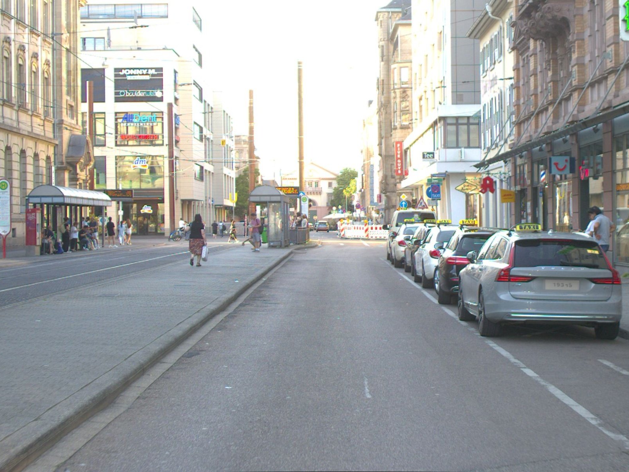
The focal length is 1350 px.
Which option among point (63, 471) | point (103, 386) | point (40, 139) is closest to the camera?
point (63, 471)

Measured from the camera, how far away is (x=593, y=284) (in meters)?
17.4

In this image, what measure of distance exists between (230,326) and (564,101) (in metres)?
24.3

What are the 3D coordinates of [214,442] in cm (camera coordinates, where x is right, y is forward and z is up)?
(-71, 952, -144)

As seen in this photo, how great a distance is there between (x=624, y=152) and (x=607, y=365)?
18.5 m

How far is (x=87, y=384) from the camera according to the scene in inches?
448

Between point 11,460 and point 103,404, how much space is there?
2.64 m

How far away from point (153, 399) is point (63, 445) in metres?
2.78

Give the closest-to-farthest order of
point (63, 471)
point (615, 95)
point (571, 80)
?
point (63, 471)
point (615, 95)
point (571, 80)

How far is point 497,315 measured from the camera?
1790cm

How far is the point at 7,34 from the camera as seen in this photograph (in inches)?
2690

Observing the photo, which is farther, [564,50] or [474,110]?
[474,110]

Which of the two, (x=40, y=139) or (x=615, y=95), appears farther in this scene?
(x=40, y=139)

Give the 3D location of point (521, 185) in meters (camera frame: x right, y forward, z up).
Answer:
(8.27, 53.59, 1.98)

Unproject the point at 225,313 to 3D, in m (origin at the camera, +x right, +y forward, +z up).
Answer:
(-1.40, 21.18, -1.20)

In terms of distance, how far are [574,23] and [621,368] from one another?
1004 inches

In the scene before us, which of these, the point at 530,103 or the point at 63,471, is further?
the point at 530,103

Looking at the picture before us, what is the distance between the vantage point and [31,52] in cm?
7377

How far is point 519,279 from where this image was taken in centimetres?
1752

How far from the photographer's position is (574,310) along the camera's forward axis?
17.3m

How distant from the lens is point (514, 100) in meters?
55.0

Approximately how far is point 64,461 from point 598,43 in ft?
101

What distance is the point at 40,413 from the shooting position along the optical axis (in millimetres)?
9665
